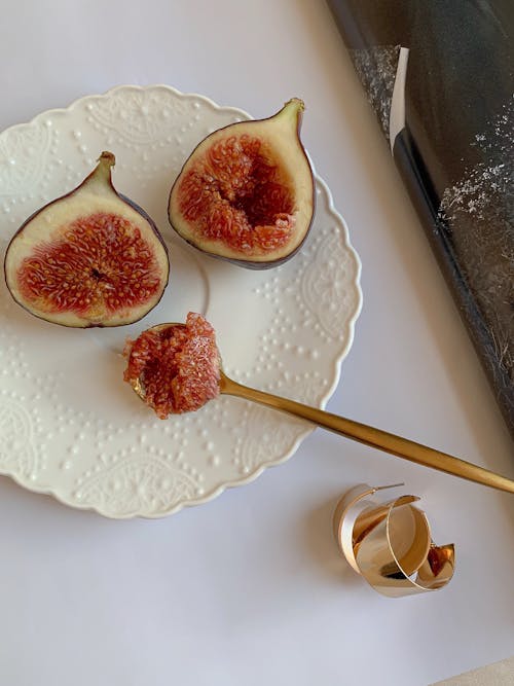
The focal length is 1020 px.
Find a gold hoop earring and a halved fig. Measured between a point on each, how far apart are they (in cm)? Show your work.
Gold hoop earring: at (391, 543), depth ~ 29.6 cm
Halved fig: at (247, 190), depth ~ 31.1 cm
Offset in the image plane ~ 11.2 cm
Depth offset = 31.1 - 29.6 = 1.5 cm
Distance = sqrt(offset in the image plane**2 + depth offset**2) = sqrt(11.2**2 + 1.5**2) = 11.3 cm
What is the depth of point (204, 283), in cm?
30.9
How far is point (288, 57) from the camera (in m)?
0.33
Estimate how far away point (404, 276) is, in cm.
32.0
